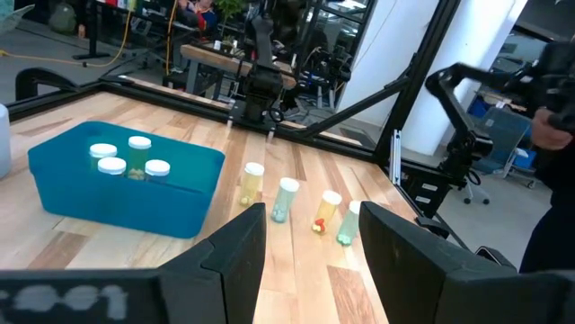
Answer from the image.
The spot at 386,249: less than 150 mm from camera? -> yes
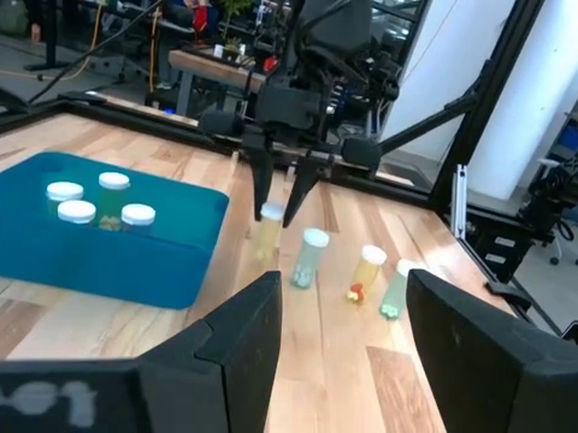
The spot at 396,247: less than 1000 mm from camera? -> yes
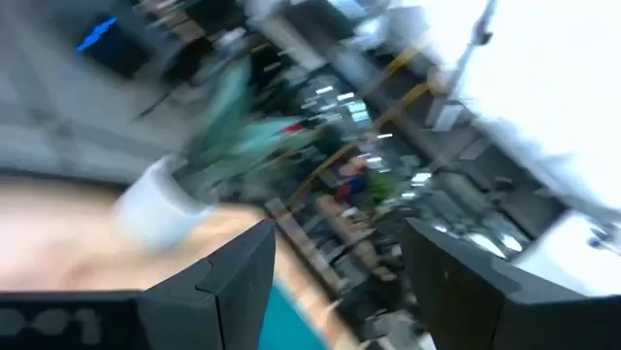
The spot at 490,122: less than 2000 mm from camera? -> no
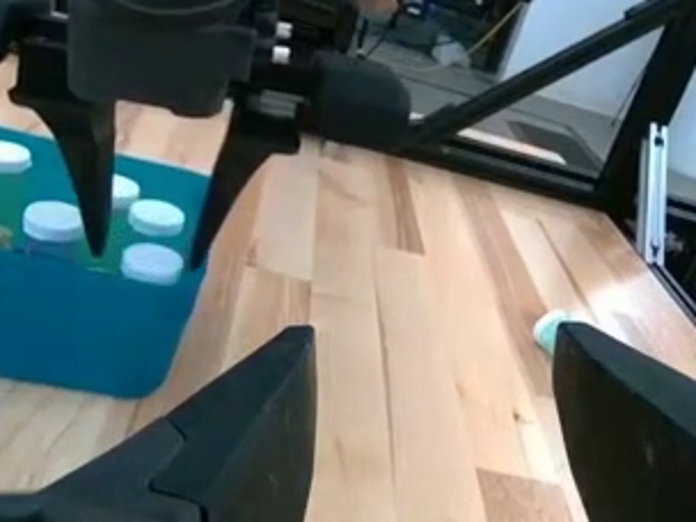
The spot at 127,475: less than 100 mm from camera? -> yes
